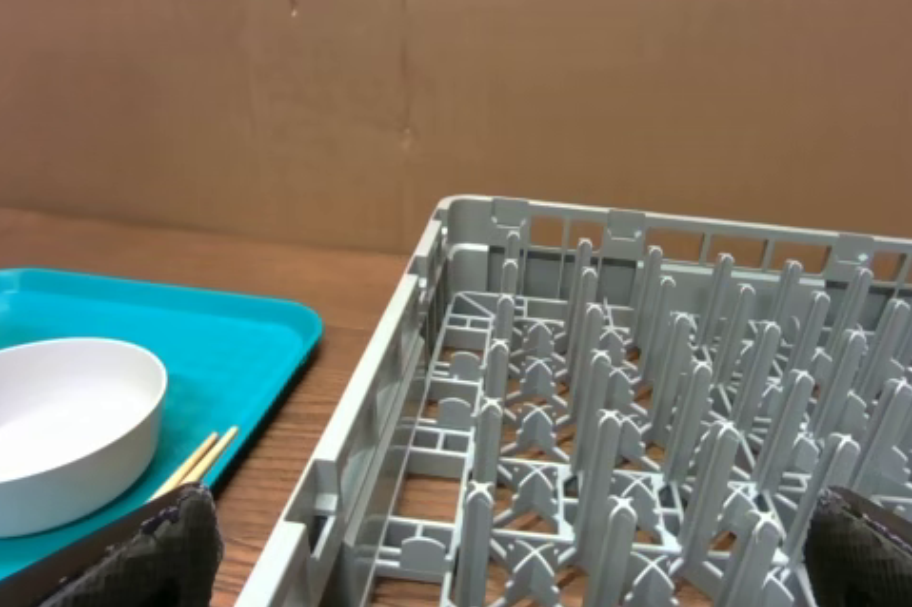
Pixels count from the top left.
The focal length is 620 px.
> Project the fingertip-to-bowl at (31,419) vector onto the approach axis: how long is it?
~210 mm
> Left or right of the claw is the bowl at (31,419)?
left
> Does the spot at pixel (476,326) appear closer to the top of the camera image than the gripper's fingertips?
yes
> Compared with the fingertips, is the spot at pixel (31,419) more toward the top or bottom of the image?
top
